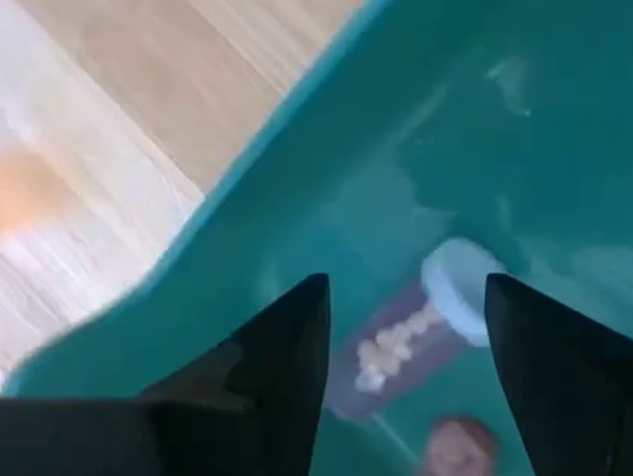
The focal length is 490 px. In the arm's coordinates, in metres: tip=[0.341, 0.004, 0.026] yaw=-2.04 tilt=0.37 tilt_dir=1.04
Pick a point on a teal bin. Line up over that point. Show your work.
Teal bin: at (604, 132)
Going straight down, the gripper lands at: (436, 257)
Gap right in the picture: about 0.037 m
Gap up in the picture: about 0.033 m
Picture right, in the arm's axes = (cos(yaw), sin(yaw)) = (cos(-2.04), sin(-2.04)) = (-0.452, -0.892)
Picture up, in the arm's axes = (-sin(yaw), cos(yaw)) = (0.892, -0.452)
Move = gap right * picture right + gap up * picture up = 0.037 * (-0.452, -0.892) + 0.033 * (0.892, -0.452) = (0.013, -0.048) m
Goal = tip + move = (0.341, 0.004) + (0.013, -0.048) = (0.354, -0.044) m
Distance to move = sqrt(0.013^2 + (-0.048)^2) = 0.050 m
Lined up before moving (within 0.02 m)? 0.050 >= 0.02, so no
